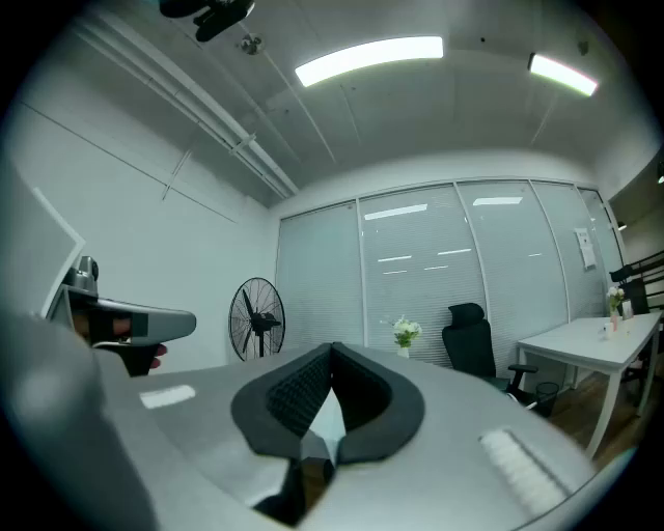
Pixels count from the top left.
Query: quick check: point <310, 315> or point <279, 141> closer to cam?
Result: Looking at point <310, 315> and point <279, 141>, what sits nearer the lens is point <310, 315>.
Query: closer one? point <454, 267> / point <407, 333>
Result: Looking at point <454, 267> and point <407, 333>, the camera sits closer to point <407, 333>.
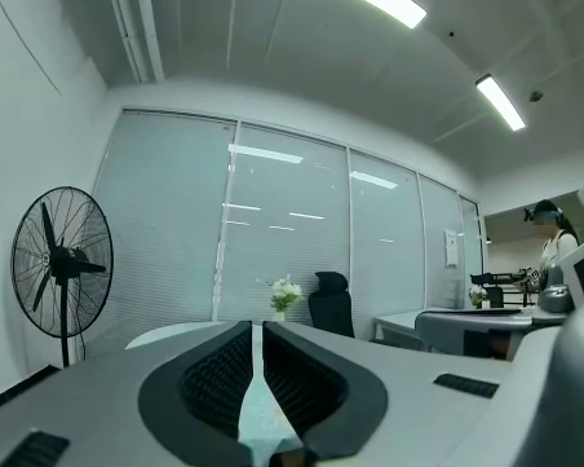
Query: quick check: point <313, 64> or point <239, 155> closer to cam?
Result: Looking at point <313, 64> and point <239, 155>, what sits nearer the lens is point <239, 155>.
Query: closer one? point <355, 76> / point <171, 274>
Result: Looking at point <355, 76> and point <171, 274>, the camera sits closer to point <171, 274>.
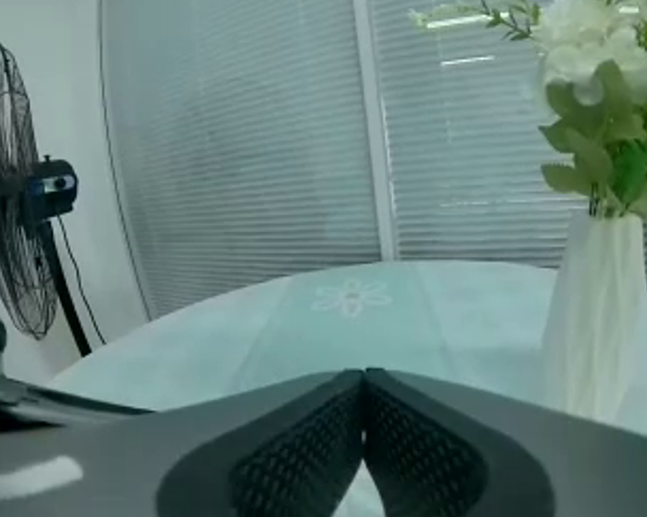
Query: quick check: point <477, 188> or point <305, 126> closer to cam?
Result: Looking at point <477, 188> and point <305, 126>, what sits nearer the lens is point <477, 188>.
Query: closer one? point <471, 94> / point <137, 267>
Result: Looking at point <471, 94> and point <137, 267>, the camera sits closer to point <471, 94>.
